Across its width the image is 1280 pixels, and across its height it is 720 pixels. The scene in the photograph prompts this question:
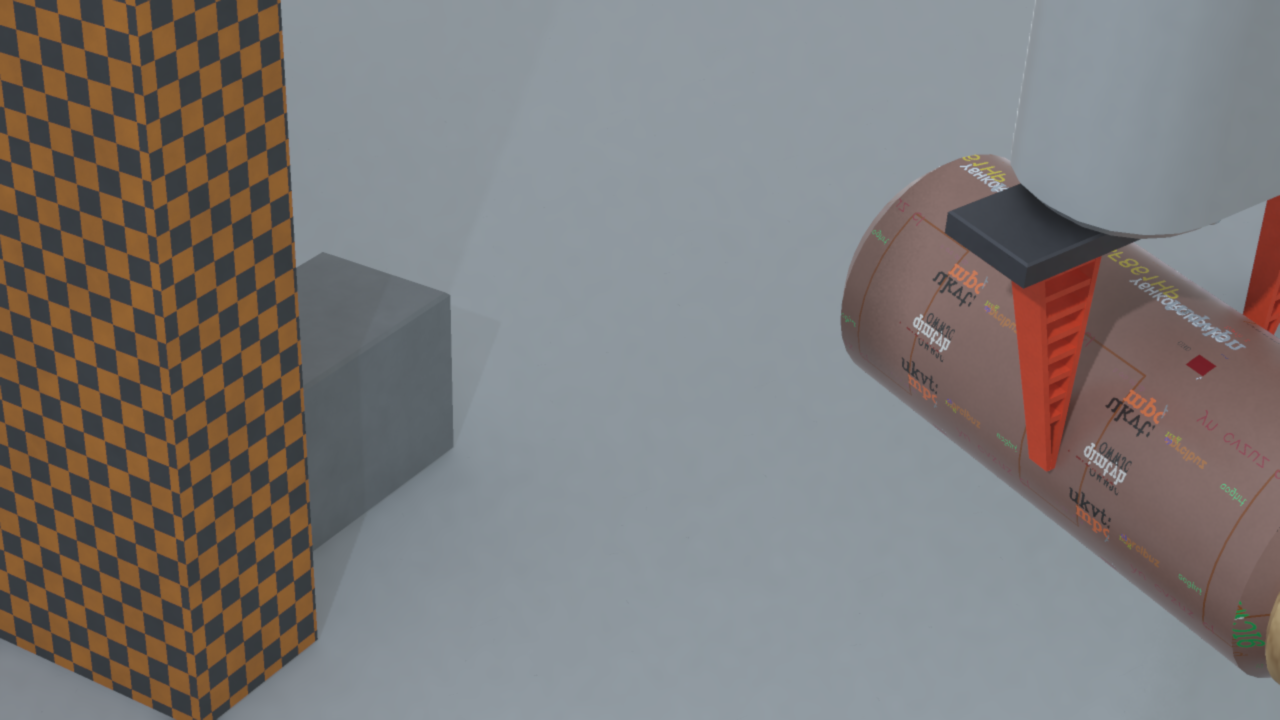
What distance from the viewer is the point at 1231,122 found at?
44.2 cm

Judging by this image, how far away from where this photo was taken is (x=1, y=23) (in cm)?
194.3

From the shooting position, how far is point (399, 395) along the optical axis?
2.534 meters

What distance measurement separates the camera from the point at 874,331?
548 mm

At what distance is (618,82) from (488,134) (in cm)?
27.8

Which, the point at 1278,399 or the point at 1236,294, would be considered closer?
the point at 1278,399

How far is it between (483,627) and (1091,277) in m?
1.933

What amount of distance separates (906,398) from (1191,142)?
0.129 m

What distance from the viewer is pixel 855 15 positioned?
12.685 ft

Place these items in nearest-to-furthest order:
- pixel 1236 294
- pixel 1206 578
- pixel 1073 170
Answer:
pixel 1073 170 < pixel 1206 578 < pixel 1236 294

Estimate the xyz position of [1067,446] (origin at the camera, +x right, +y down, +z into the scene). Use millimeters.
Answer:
(93, 19, 505)

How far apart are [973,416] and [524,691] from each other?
179.2 centimetres

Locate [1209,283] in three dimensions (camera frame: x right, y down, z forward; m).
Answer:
(0.749, -0.101, 3.062)

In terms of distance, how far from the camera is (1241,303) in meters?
3.015

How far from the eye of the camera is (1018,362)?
51.5 cm

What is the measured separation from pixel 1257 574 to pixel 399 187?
2.841m

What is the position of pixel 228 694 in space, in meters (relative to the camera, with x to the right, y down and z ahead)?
(-0.395, 0.321, 2.233)

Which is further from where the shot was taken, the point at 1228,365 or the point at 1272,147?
the point at 1228,365

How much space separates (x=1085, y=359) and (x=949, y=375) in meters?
0.037

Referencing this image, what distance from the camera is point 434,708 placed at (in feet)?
7.401

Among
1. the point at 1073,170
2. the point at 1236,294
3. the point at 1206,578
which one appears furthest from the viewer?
the point at 1236,294

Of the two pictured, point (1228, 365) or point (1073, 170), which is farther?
point (1228, 365)

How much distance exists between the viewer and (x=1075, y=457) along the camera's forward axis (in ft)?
1.651
